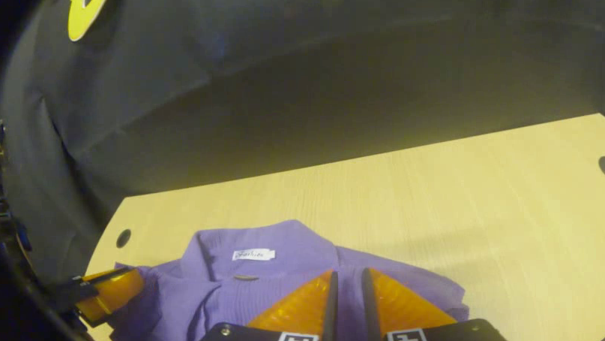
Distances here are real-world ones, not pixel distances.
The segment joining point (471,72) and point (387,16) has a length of 0.14 metres.
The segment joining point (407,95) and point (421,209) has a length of 0.16 metres.
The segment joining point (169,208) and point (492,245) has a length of 0.48 metres.
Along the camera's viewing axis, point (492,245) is 0.17 metres out.
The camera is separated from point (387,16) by 0.20 metres.
